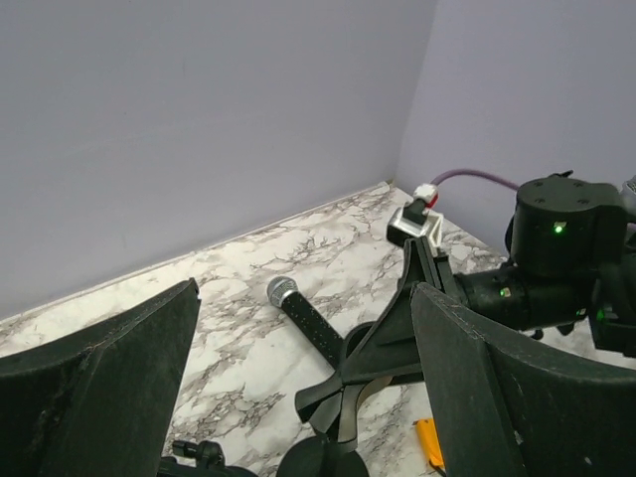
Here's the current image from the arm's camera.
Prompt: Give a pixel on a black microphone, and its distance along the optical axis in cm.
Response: (311, 324), 58.0 centimetres

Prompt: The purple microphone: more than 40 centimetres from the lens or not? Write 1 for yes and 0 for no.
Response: Purple microphone not found.

